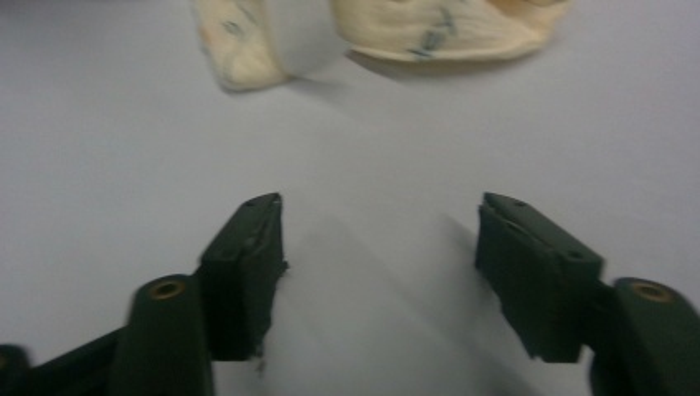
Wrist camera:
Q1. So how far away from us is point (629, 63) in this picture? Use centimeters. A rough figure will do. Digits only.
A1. 17

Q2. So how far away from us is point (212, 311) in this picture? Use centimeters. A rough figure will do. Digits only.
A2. 7

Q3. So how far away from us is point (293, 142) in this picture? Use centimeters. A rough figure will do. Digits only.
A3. 15

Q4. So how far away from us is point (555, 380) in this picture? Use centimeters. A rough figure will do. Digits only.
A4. 11

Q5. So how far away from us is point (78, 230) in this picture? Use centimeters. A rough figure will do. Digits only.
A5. 13

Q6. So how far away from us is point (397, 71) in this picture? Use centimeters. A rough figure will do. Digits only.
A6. 17

